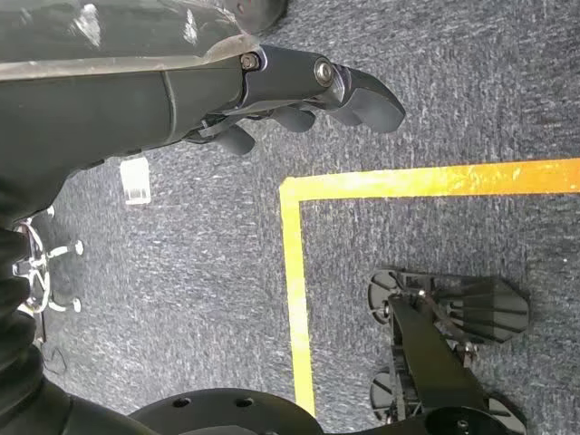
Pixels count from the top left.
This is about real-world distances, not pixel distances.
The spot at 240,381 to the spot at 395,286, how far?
About 50.4 cm.

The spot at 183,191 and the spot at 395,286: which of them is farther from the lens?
The spot at 183,191.

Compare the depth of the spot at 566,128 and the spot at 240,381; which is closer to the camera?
The spot at 566,128.

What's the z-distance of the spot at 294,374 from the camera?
About 84.4 cm.

